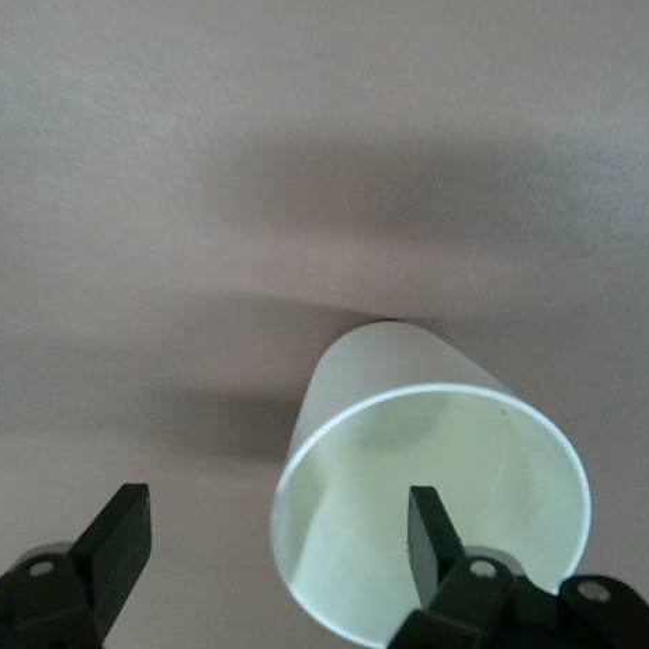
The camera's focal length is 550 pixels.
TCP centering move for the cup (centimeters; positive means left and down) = [-4.4, -2.1]
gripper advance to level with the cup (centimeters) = 5.0
